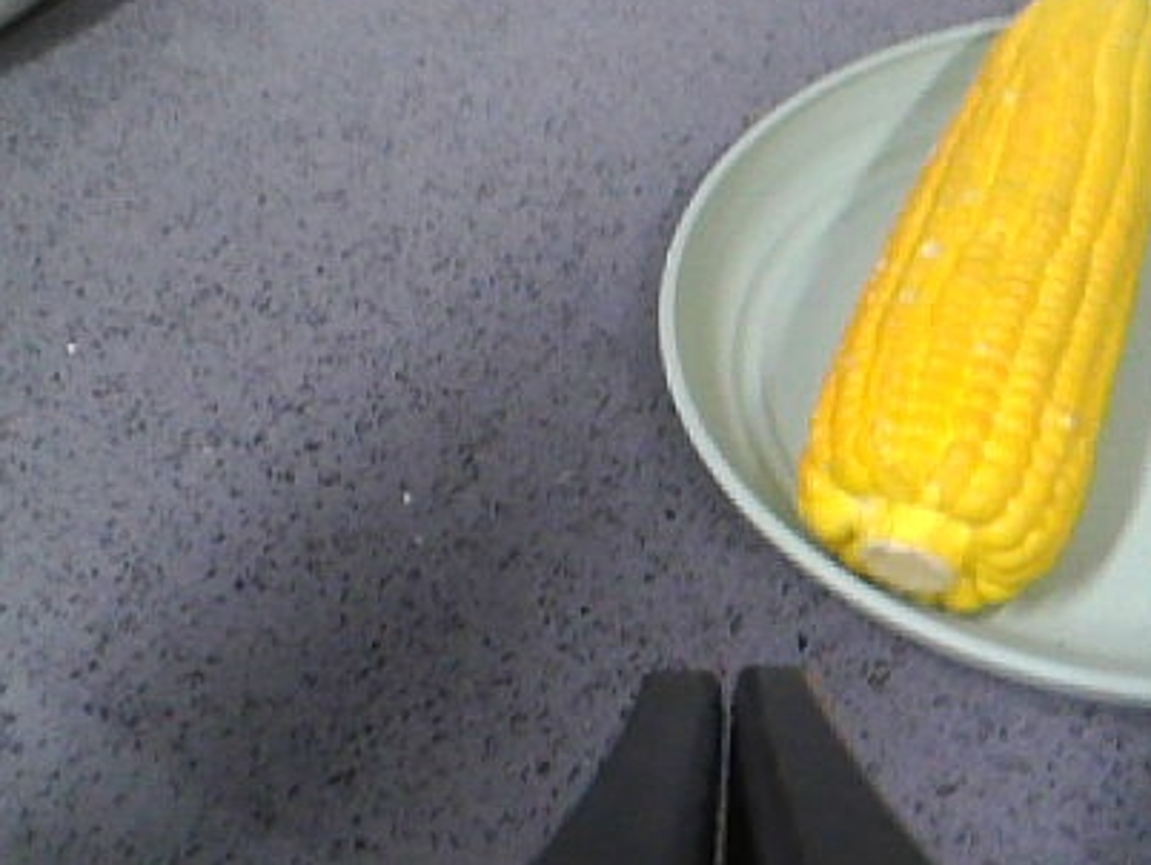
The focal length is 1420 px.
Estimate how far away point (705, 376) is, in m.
0.284
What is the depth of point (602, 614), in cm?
26.9
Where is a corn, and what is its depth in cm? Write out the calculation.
Position in the image: (969, 385)
Endpoints: (894, 229), (1130, 308)
Apparent span = sqrt((1130 - 894)**2 + (308 - 229)**2) = 249 px
True span ~ 4.8 cm
Depth = focal length * true span / apparent span = 1420 * 4.8 / 249 = 27.4 cm
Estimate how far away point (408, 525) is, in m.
0.287
